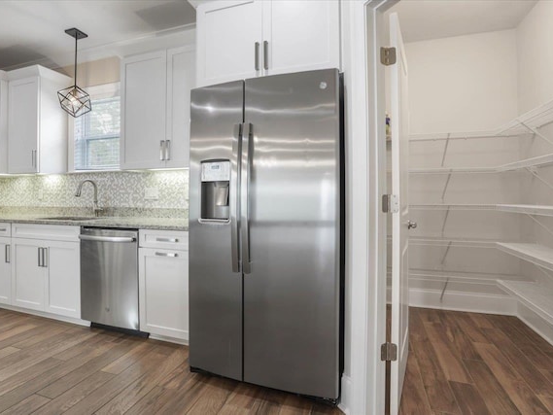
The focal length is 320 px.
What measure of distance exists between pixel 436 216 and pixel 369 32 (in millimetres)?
2448

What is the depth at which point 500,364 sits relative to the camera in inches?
88.4

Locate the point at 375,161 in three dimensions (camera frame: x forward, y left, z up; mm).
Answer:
(1583, -479, 221)

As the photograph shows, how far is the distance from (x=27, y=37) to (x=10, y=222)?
75.6 inches

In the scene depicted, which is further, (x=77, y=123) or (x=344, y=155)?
(x=77, y=123)

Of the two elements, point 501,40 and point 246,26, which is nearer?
point 246,26

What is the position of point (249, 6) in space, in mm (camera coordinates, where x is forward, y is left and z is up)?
(2117, 180, 1318)

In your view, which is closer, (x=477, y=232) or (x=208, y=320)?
(x=208, y=320)

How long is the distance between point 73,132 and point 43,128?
281mm

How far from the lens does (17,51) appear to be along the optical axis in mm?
3595

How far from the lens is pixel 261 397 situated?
6.14 ft

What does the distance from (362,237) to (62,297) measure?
274cm

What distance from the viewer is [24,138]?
11.3ft

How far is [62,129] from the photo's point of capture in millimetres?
3575

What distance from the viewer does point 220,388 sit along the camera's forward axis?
195 centimetres

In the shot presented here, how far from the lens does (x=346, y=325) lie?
181cm

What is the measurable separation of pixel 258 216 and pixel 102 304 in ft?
5.75

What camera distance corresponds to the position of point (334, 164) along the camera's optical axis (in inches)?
67.3

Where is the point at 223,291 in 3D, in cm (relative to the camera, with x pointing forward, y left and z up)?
(196, 33, -51)

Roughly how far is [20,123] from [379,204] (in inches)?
154

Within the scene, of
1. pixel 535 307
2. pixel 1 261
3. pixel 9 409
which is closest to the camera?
pixel 9 409

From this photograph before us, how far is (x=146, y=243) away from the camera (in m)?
2.52

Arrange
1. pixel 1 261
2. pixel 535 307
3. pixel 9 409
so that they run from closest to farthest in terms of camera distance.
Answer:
pixel 9 409
pixel 535 307
pixel 1 261
